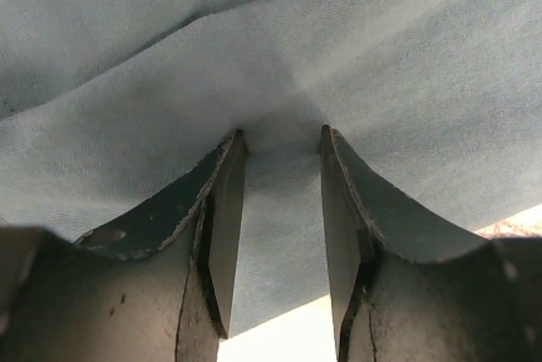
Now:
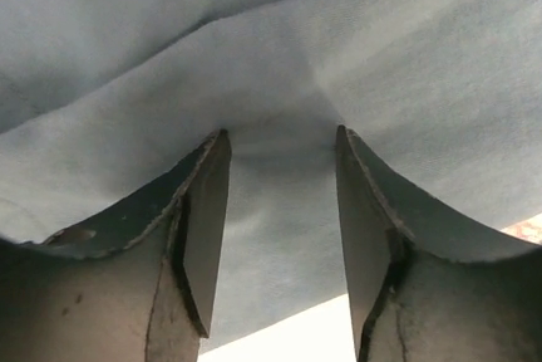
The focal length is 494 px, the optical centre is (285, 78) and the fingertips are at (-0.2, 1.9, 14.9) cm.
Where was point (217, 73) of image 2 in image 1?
[207, 70]
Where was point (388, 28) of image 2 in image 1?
[380, 27]
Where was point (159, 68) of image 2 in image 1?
[147, 64]
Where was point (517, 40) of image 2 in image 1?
[503, 41]
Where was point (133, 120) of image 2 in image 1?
[118, 118]
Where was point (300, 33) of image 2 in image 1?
[293, 31]
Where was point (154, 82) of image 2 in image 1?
[142, 79]
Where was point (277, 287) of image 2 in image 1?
[258, 290]
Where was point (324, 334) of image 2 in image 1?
[306, 336]
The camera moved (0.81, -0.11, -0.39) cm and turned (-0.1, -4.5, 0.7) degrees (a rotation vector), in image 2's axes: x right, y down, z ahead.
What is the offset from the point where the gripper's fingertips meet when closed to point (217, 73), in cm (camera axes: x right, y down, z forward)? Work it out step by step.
Same point in image 1: (207, 70)
Lens distortion: small
Corrected for the turn = (207, 70) rotated by (0.1, 4.5, -0.7) degrees = (246, 70)
Shift in x = 246 − 217 = 29 px
Pixels from centre = 246 − 285 = -39 px
Depth = (focal length × move right − pixels from centre × move ahead) ÷ shift = (494 × 0.81 − (-39) × (-0.39)) ÷ 29 = (400.14 − 15.21) ÷ 29 = 384.93 ÷ 29 = 13.3 cm
Right of the camera = (x − centre x) × depth ÷ focal length = (217 − 285) × 13.3 ÷ 494 = -1.8 cm
Down from the camera = (y − centre y) × depth ÷ focal length = (73 − 78) × 13.3 ÷ 494 = -0.1 cm
From the fingertips = (right, down, depth) − fingertips = (-1.8, -0.1, 13.3) − (-0.2, 1.9, 14.9) = (-1.6, -2.0, -1.6) cm
Would closing now pinch that exact spot? no
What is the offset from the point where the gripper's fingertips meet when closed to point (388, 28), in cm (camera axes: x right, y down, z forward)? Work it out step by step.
Same point in image 1: (380, 27)
Lens distortion: small
Corrected for the turn = (380, 27) rotated by (0.1, 4.5, -0.7) degrees = (420, 24)
Shift in x = 420 − 388 = 32 px
Pixels from centre = 420 − 285 = 135 px
Depth = (focal length × move right − pixels from centre × move ahead) ÷ shift = (494 × 0.81 − 135 × (-0.39)) ÷ 32 = (400.14 − (-52.65)) ÷ 32 = 452.79 ÷ 32 = 14.1 cm
Right of the camera = (x − centre x) × depth ÷ focal length = (388 − 285) × 14.1 ÷ 494 = 2.9 cm
Down from the camera = (y − centre y) × depth ÷ focal length = (28 − 78) × 14.1 ÷ 494 = -1.4 cm
From the fingertips = (right, down, depth) − fingertips = (2.9, -1.4, 14.1) − (-0.2, 1.9, 14.9) = (3.1, -3.3, -0.8) cm
Would closing now pinch that exact spot? no
